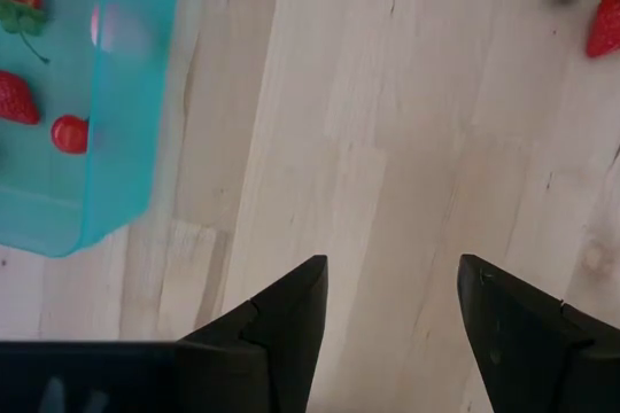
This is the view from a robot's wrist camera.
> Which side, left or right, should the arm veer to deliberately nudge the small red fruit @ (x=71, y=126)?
left
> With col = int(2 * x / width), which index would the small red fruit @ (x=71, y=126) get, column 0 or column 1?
column 0
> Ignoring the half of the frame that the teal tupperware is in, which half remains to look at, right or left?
right
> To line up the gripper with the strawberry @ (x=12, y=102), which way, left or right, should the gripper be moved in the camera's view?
left
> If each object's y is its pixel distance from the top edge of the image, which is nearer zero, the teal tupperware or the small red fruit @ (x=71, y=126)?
the small red fruit
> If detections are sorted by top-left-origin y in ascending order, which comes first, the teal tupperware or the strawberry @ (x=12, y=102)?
the strawberry
